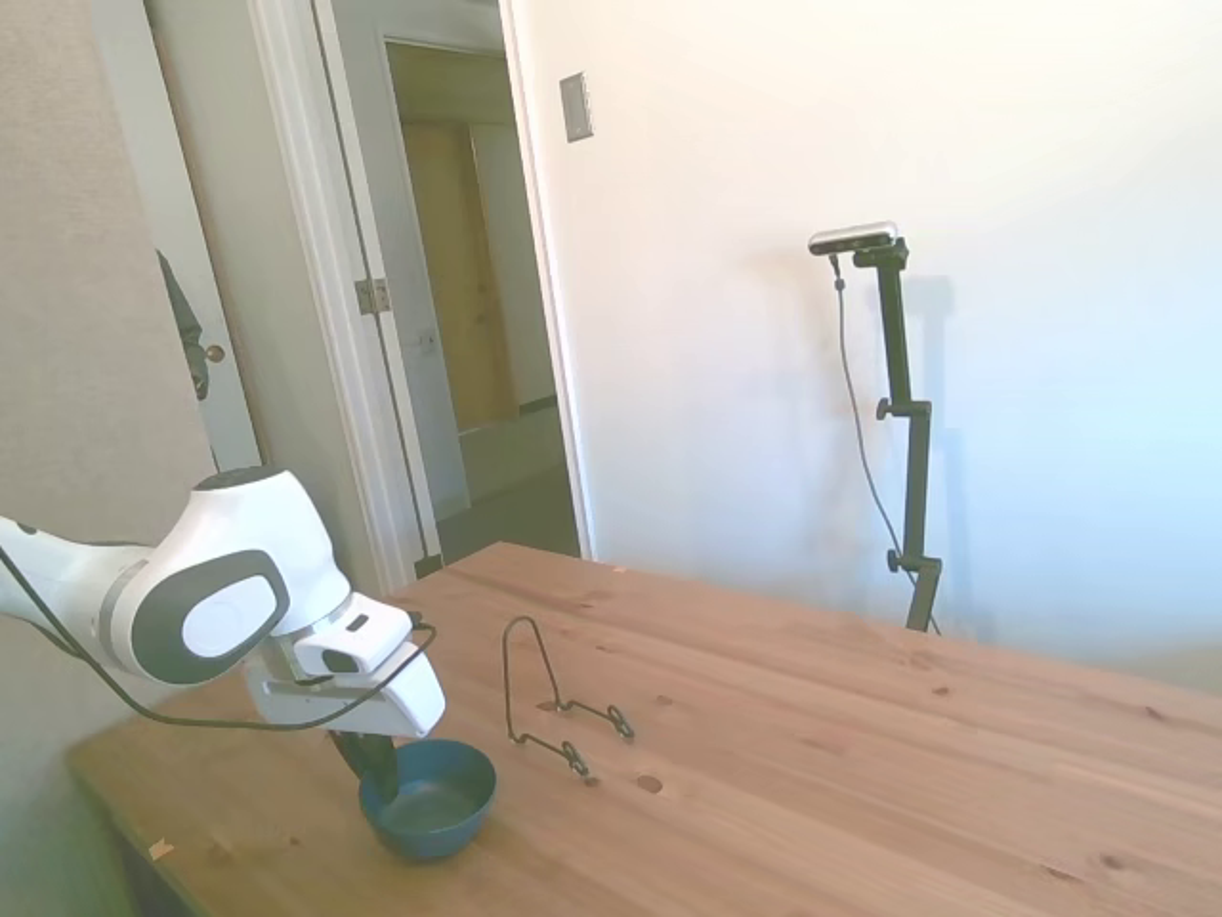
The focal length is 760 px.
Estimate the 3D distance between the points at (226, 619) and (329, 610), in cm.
9.7
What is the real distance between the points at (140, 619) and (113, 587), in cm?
5.2
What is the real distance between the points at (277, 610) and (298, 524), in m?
0.071
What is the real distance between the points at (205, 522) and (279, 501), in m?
0.054
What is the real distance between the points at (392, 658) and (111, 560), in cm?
22.6
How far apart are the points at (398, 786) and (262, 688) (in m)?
0.159
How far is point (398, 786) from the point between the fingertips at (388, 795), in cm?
1.3
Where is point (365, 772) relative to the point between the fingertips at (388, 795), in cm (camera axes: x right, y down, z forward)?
-1.5, -3.1, -2.2
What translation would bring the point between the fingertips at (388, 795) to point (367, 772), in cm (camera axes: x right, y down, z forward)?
-1.3, -3.2, -2.3
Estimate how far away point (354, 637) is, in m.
0.623
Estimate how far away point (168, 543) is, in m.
0.560
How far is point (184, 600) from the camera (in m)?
0.523
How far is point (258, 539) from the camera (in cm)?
58.3
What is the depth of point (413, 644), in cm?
65.3
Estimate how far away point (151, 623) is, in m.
0.515
